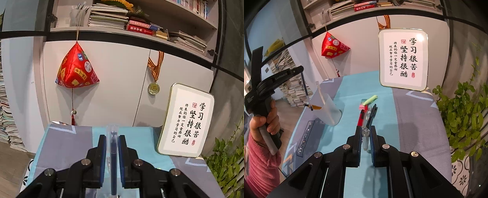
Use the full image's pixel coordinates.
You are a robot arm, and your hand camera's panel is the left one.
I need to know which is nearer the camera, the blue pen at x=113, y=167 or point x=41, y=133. The blue pen at x=113, y=167
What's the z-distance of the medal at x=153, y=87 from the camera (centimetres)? About 62.6 centimetres
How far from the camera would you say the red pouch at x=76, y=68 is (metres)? About 0.410 metres
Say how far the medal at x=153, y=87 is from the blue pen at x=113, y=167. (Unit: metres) About 0.562 metres
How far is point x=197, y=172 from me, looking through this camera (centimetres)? About 29.5 centimetres
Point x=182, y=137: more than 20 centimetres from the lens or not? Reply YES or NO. YES
